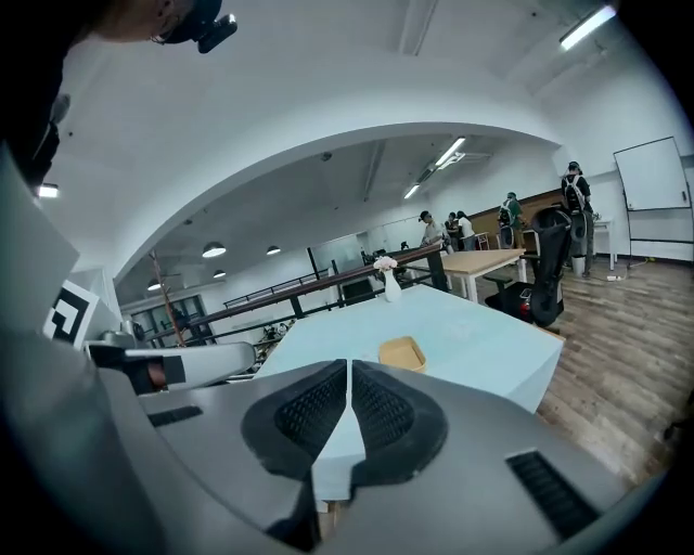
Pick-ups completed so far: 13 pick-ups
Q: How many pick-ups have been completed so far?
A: So far, 13 pick-ups have been completed.
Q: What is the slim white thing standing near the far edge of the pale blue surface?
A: A vase with flowers
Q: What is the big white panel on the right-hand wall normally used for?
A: Writing and drawing on
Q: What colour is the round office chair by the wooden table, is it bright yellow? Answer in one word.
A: Black
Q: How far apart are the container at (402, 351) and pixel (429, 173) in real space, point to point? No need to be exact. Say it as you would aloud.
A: five hundred one centimetres
